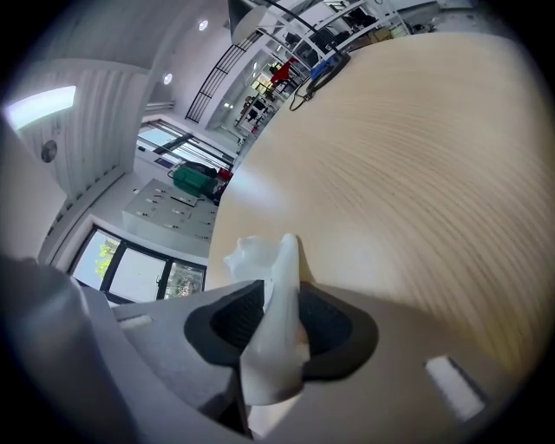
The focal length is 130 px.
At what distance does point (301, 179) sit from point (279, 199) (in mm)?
54

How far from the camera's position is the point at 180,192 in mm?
1853

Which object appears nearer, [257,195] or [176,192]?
[257,195]

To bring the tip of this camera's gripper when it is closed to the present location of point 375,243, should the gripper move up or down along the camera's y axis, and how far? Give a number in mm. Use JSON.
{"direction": "up", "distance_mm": 33}

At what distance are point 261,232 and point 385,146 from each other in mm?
222

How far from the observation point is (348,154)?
0.143 meters

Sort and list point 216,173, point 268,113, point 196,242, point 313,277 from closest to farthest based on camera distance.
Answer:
point 313,277 < point 196,242 < point 216,173 < point 268,113

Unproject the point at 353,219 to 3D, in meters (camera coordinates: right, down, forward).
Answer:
(0.066, 0.002, 0.112)

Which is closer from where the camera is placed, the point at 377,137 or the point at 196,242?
the point at 377,137

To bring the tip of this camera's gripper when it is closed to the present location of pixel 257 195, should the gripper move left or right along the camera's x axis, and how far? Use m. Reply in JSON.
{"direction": "left", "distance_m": 0.053}

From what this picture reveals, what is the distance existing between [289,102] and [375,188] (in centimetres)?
62.4

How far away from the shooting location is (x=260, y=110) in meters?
4.160

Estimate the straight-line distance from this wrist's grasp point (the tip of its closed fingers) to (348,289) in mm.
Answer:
63

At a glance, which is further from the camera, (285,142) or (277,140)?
(277,140)

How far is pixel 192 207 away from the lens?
1831mm

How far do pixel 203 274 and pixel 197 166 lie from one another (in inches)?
89.24

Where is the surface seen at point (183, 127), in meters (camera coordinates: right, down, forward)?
(-4.391, -4.052, 4.379)

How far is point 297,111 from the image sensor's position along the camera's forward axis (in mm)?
353

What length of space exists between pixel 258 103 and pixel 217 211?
13.970 ft

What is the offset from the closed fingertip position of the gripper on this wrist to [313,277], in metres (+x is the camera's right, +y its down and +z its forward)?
(0.038, 0.006, 0.015)

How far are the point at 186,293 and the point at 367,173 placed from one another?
2.473m

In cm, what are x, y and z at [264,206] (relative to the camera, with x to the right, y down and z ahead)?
(-3.7, -2.3, 27.2)

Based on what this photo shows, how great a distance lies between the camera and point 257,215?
280 mm

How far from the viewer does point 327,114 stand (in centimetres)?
21.2

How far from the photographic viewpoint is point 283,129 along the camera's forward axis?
38.2cm

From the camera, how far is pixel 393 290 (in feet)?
0.213

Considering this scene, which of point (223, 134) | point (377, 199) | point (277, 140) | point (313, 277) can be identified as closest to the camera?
point (377, 199)
